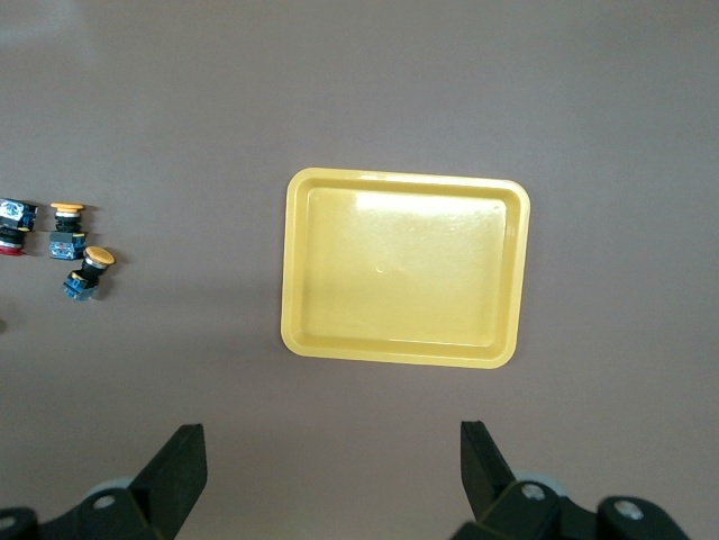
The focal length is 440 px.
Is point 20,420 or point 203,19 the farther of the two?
point 20,420

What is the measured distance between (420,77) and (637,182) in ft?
1.113

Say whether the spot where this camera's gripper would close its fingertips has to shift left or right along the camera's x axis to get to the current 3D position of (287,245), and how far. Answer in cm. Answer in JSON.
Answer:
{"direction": "left", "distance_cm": 9.4}

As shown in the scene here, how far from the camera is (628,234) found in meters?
0.615

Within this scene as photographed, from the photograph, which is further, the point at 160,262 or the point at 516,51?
the point at 160,262

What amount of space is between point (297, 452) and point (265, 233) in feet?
1.106

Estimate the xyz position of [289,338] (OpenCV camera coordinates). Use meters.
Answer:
(-0.103, 0.094, 0.618)

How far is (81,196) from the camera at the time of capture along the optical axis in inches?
24.94

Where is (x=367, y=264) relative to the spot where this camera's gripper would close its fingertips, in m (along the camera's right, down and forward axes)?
(0.019, -0.070, 0.468)

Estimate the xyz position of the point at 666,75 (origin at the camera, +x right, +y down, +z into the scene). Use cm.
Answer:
(41.8, -26.9, 59.1)

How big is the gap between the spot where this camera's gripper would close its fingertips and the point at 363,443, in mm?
535

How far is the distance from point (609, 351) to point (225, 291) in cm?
57.2

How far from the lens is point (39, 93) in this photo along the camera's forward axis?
0.619 meters

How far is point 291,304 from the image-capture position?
615mm

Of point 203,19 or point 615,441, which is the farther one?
point 615,441

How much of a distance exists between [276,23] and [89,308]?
49.9 cm

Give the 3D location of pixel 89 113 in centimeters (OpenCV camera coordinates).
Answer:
(-39.3, -22.9, 62.0)

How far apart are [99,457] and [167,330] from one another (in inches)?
9.34

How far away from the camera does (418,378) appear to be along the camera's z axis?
646mm

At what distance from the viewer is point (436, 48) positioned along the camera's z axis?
59.7 centimetres

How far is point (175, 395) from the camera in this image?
0.661m

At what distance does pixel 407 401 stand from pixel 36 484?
0.601m

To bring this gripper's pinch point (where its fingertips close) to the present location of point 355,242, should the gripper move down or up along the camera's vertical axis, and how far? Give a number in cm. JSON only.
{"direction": "up", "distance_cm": 10.2}

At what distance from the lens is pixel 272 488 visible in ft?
2.205

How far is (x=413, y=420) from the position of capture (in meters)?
0.653
